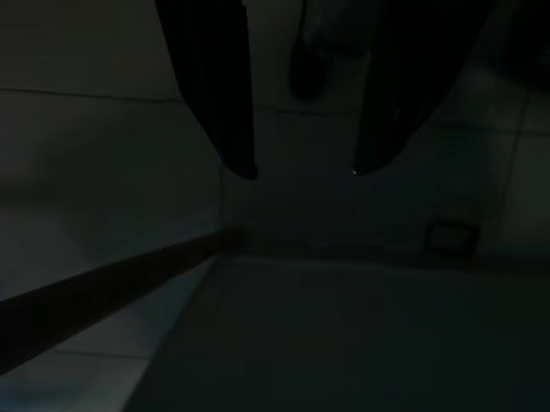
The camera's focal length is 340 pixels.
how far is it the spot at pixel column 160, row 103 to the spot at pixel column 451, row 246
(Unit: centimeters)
66.1 centimeters or so.
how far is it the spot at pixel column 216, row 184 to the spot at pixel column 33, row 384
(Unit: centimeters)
70.0 centimeters or so.
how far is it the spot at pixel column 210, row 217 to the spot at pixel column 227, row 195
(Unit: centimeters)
6.1 centimeters or so.
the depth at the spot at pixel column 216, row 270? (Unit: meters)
It's roughly 0.553 meters from the lens.
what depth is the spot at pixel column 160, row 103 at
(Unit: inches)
Maybe 26.2 inches.
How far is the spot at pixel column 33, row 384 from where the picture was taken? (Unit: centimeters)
Maybe 84.0 centimeters.
